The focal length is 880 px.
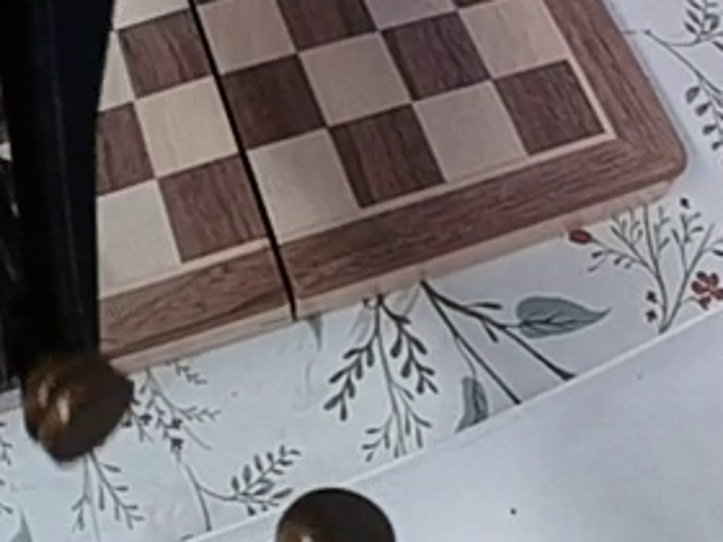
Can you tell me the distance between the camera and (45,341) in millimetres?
113

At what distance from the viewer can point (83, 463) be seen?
268 mm

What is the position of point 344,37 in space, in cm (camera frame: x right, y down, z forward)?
(-0.5, -8.0, 29.5)

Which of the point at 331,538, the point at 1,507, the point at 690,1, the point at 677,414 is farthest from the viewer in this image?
the point at 690,1

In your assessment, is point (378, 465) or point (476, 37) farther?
point (476, 37)

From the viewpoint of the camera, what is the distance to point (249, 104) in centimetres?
28.4

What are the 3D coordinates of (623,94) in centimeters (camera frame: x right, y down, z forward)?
(9.2, -6.0, 29.4)

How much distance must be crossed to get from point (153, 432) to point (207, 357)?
0.099ft

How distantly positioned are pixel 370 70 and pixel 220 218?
2.84 inches

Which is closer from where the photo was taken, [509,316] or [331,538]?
[331,538]

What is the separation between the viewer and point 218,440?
27.3cm

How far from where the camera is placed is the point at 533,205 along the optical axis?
0.912 feet

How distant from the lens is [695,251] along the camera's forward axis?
30.3cm

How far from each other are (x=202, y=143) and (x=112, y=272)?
52 mm

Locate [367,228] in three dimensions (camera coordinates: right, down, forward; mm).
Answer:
(2, -13, 272)

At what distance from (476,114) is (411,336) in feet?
0.25

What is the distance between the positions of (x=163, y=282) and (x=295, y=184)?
0.169 feet

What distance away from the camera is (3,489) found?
26.3 centimetres

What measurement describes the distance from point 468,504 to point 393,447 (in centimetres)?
3.0

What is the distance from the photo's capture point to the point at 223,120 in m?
0.28

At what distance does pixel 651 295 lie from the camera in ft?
0.98

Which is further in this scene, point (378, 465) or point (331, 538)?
point (378, 465)

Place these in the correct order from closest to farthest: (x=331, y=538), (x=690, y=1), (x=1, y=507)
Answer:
(x=331, y=538) < (x=1, y=507) < (x=690, y=1)
